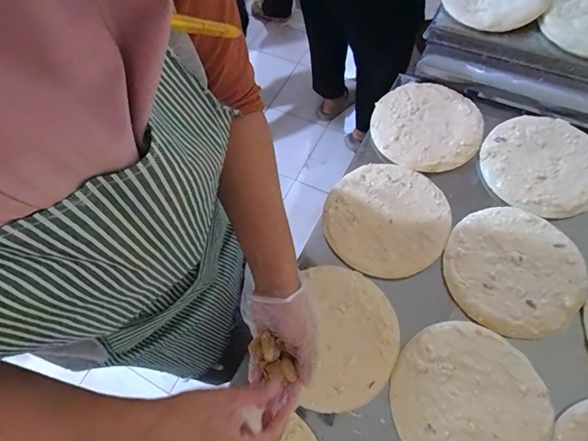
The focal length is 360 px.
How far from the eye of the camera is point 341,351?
1.686ft

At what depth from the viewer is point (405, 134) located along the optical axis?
2.141 ft

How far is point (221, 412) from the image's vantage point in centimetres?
34.0

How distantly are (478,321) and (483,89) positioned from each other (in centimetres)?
45.2

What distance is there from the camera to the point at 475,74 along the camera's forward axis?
0.702m

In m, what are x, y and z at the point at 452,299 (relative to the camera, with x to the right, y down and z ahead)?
(0.248, 0.122, 0.542)

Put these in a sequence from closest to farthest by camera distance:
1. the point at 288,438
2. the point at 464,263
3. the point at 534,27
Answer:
the point at 288,438, the point at 464,263, the point at 534,27

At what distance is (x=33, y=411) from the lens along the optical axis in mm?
309

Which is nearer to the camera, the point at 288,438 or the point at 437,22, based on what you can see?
the point at 288,438

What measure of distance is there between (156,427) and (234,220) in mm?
218

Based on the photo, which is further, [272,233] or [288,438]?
[288,438]

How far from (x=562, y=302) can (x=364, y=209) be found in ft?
1.057

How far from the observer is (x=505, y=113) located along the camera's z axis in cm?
69.0

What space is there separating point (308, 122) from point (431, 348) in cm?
131.5

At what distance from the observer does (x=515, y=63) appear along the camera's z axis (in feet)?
2.197

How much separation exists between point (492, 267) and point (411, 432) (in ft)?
0.887

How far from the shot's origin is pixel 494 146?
0.619m

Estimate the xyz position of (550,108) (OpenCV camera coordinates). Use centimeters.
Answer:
(48.4, -21.1, 64.6)

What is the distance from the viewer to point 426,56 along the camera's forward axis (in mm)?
761

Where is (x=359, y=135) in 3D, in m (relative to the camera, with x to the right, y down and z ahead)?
(0.272, -0.352, 1.453)

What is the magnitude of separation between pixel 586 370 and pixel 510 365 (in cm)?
25.1

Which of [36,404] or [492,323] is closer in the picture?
[36,404]

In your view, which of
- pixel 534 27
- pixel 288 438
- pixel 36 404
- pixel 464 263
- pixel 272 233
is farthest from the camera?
pixel 534 27
